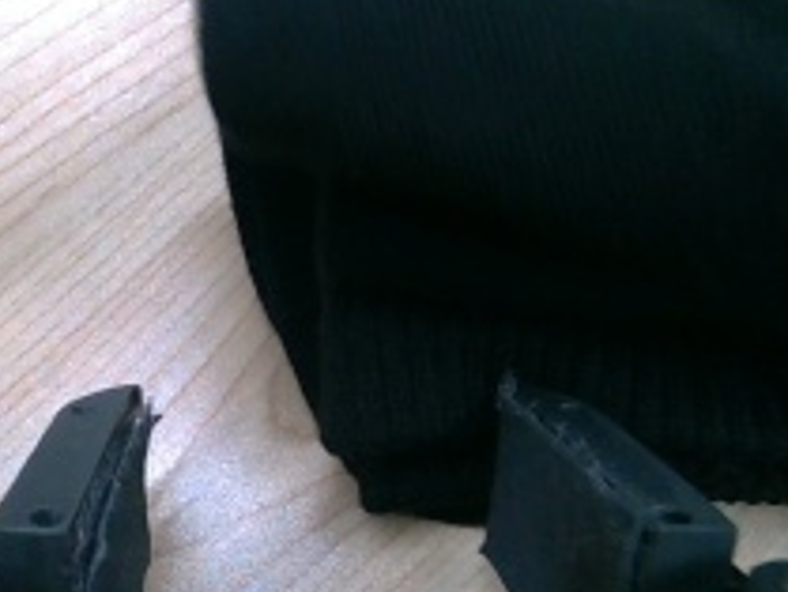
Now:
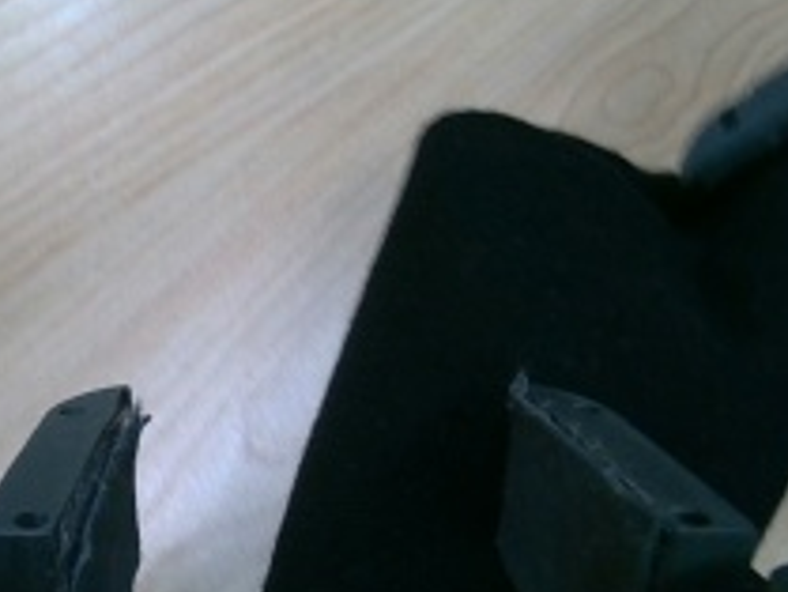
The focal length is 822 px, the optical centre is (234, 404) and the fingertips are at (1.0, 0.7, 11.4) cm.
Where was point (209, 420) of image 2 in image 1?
[226, 387]
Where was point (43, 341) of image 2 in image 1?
[35, 299]
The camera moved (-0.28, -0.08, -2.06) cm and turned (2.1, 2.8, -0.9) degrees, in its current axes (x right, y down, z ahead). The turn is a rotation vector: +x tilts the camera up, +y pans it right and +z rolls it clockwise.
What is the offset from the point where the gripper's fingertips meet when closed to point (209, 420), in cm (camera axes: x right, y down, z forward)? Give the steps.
Match in image 1: (226, 387)
Lens distortion: small
Without the rotation = (226, 387) rotated by (-2.1, -2.8, 0.9) degrees = (186, 417)
Shift in x = 186 - 209 = -23 px
Pixels from centre = 186 - 234 = -48 px
Depth = (focal length * move right - pixels from centre * move ahead) / shift = (822 * (-0.28) - (-48) * (-2.06)) / (-23) = (-230.16 - 98.88) / (-23) = -329.04 / (-23) = 14.3 cm
Right of the camera = (x - centre x) * depth / focal length = (209 - 234) * 14.3 / 822 = -0.4 cm
Down from the camera = (y - centre y) * depth / focal length = (420 - 404) * 14.3 / 822 = 0.3 cm
Offset = (right, down, depth) - fingertips = (-0.4, 0.3, 14.3) - (1.0, 0.7, 11.4) = (-1.4, -0.4, 2.9) cm
Between the fingers? no
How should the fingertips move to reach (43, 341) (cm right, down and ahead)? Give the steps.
Match in image 1: (35, 299)
Lens distortion: small
Without the rotation = (35, 299) rotated by (-2.1, -2.8, 0.9) degrees = (-6, 325)
Shift in x = -6 - 43 = -49 px
Pixels from centre = -6 - 234 = -240 px
Depth = (focal length * move right - pixels from centre * move ahead) / shift = (822 * (-0.28) - (-240) * (-2.06)) / (-49) = (-230.16 - 494.4) / (-49) = -724.56 / (-49) = 14.8 cm
Right of the camera = (x - centre x) * depth / focal length = (43 - 234) * 14.8 / 822 = -3.4 cm
Down from the camera = (y - centre y) * depth / focal length = (341 - 404) * 14.8 / 822 = -1.1 cm
Offset = (right, down, depth) - fingertips = (-3.4, -1.1, 14.8) - (1.0, 0.7, 11.4) = (-4.4, -1.8, 3.4) cm
Between the fingers? no
